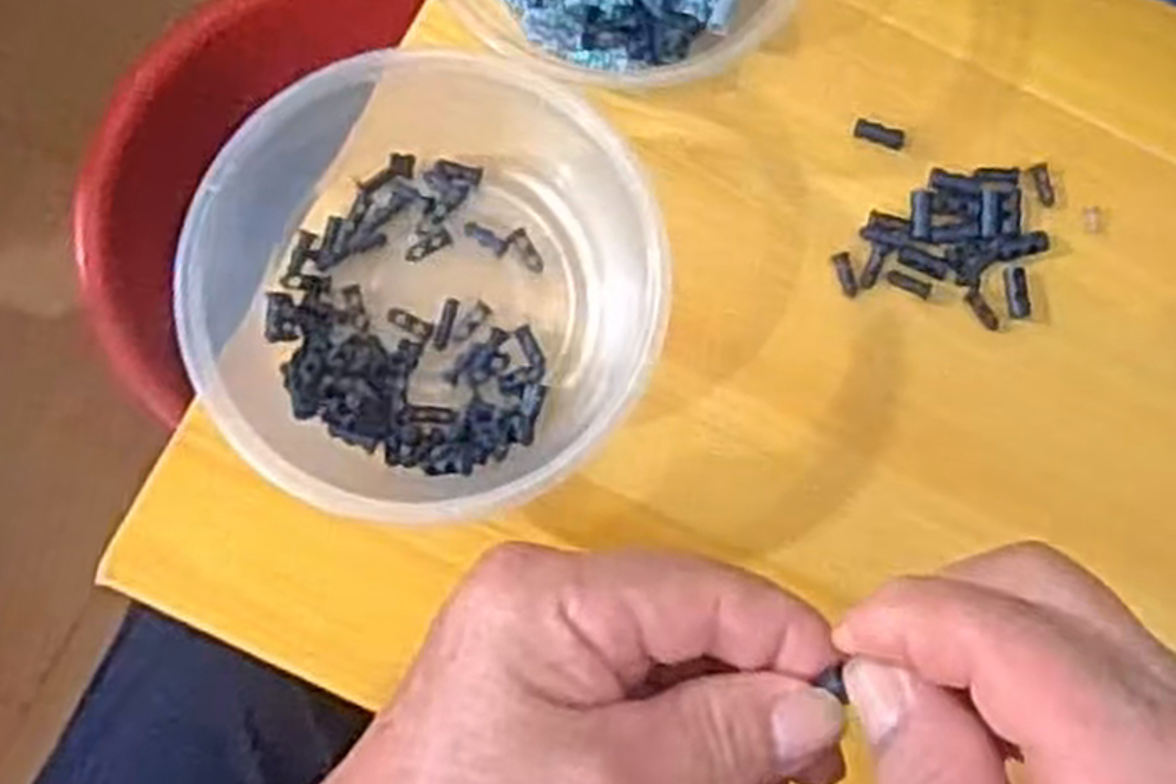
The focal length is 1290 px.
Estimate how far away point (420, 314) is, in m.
0.393
